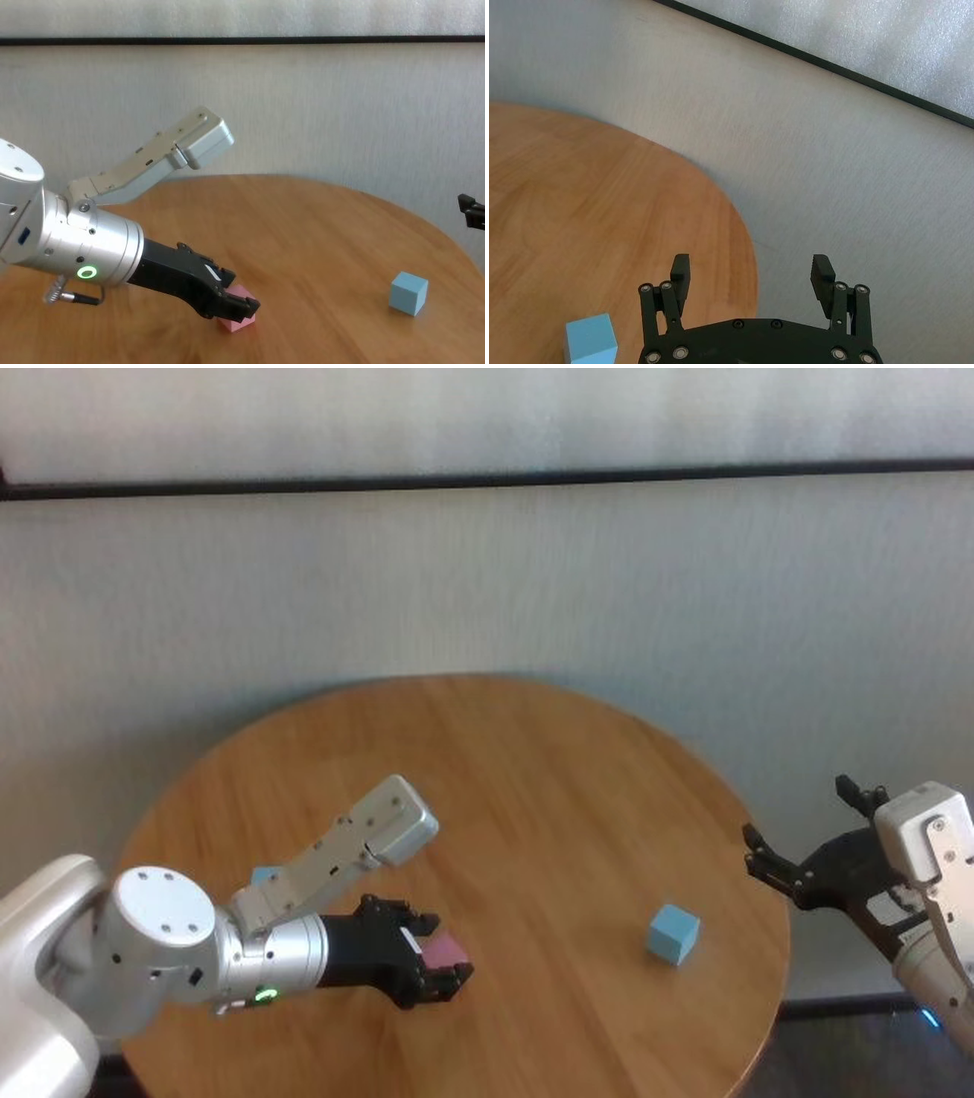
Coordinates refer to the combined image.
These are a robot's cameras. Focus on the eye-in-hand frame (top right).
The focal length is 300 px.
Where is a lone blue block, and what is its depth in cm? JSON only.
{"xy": [590, 341], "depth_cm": 21.0}
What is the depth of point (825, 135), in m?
0.505
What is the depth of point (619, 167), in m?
0.473
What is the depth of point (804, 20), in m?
0.429
